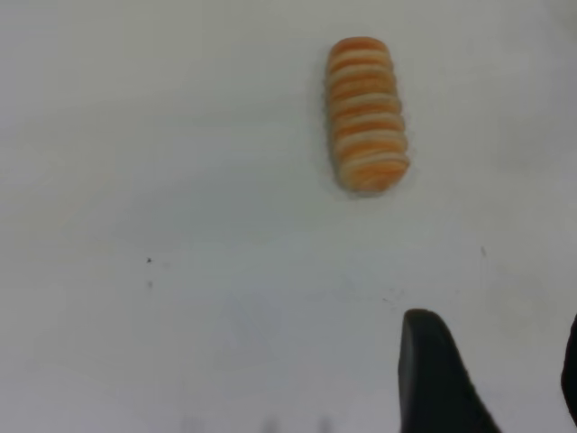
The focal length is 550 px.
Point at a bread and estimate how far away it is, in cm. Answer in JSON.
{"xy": [367, 124], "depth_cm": 45.6}
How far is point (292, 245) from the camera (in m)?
0.456
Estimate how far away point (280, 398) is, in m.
0.410
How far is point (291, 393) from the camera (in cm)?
41.1
